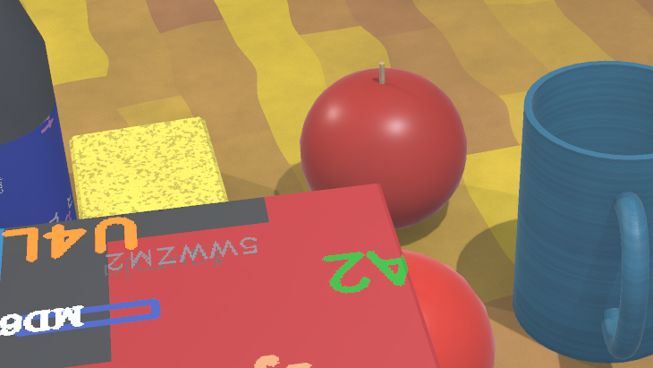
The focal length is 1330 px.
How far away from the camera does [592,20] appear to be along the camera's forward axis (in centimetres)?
78.6

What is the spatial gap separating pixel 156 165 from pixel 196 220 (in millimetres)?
383

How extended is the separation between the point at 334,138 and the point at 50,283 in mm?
363

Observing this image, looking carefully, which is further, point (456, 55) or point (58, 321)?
point (456, 55)

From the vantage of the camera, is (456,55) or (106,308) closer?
(106,308)

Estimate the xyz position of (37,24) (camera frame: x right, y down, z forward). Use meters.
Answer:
(-0.176, -0.097, 0.808)

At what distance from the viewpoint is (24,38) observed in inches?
19.09

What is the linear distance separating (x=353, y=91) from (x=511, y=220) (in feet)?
0.332

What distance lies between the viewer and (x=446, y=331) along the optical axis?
1.550 ft

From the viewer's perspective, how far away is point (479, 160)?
0.671 meters

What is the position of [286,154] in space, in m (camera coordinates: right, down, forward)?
(-0.020, -0.015, 0.682)

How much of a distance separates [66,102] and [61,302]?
1.704 ft

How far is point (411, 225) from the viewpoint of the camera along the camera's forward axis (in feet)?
2.007

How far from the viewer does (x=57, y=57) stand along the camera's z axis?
30.44 inches

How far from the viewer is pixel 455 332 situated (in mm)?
475

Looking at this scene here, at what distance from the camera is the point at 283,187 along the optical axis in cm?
65.9
